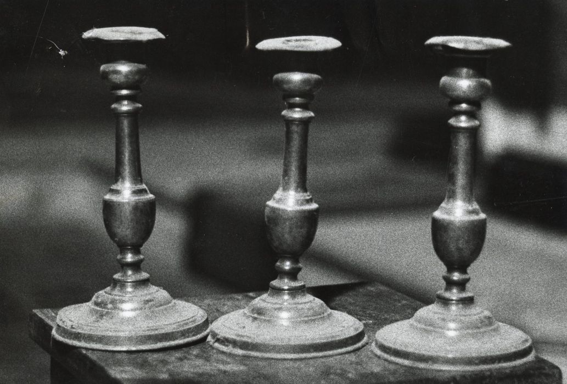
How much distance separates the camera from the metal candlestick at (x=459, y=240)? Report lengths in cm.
110.9 cm

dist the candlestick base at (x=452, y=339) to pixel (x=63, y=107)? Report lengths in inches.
18.0 in

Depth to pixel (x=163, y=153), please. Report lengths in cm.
143.7 cm

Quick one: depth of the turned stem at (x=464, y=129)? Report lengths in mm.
1105 mm

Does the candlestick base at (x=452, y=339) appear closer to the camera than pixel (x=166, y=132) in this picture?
Yes

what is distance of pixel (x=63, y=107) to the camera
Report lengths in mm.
1382 mm

